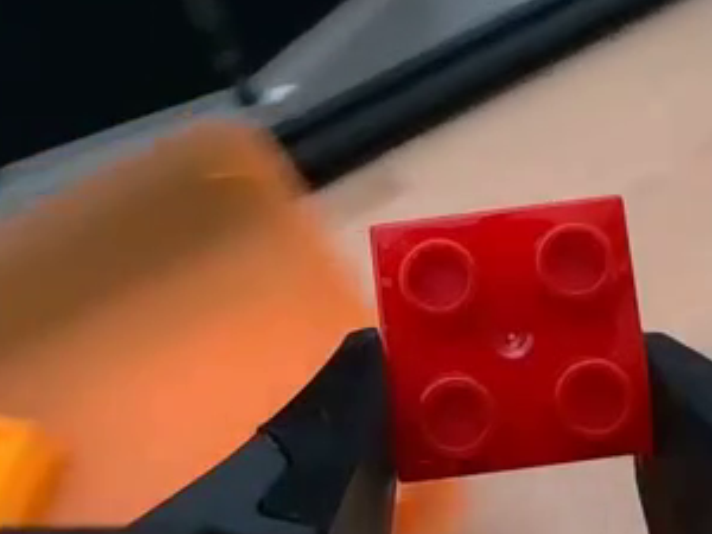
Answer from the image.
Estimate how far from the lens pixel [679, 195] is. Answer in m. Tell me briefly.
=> 0.249 meters, roughly.
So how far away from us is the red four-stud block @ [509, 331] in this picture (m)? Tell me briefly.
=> 0.090 meters.
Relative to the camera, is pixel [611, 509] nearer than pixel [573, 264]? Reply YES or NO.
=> NO
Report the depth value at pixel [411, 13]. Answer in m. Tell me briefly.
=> Roughly 1.541 meters.
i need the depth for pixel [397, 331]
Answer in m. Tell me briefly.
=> Maybe 0.092 meters.
